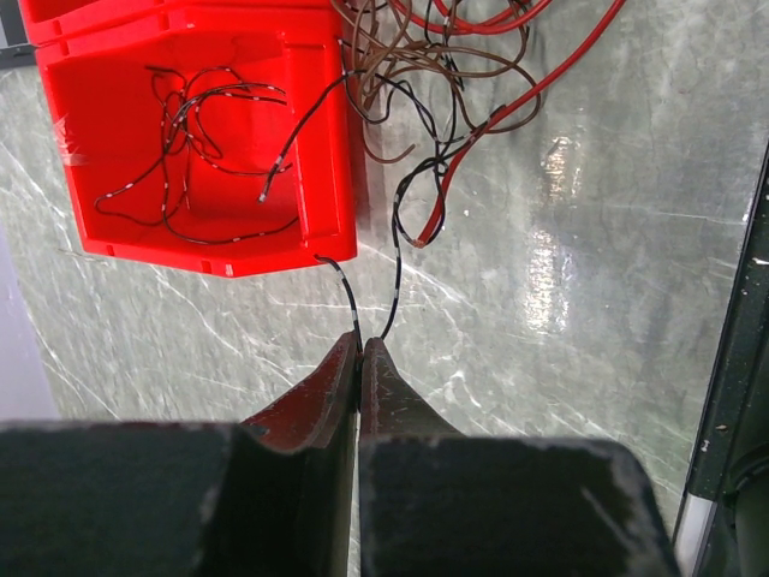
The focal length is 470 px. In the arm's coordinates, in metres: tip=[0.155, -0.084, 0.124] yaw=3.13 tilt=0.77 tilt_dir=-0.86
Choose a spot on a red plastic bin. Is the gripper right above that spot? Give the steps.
Red plastic bin: at (105, 108)
Spot straight below the gripper: (495, 264)
Offset right in the picture ~ -0.238 m
Offset up in the picture ~ 0.076 m
Picture right, in the arm's axes = (cos(yaw), sin(yaw)) = (cos(3.13), sin(3.13)) = (-1.000, 0.012)
Picture up, in the arm's axes = (-sin(yaw), cos(yaw)) = (-0.012, -1.000)
Move = offset right * picture right + offset up * picture up = -0.238 * (-1.000, 0.012) + 0.076 * (-0.012, -1.000) = (0.237, -0.079) m
Goal = tip + move = (0.155, -0.084) + (0.237, -0.079) = (0.392, -0.163) m
Length of the move = sqrt(0.237**2 + (-0.079)**2) = 0.250 m
Lined up (within 0.02 m)? 0.250 >= 0.02, so no
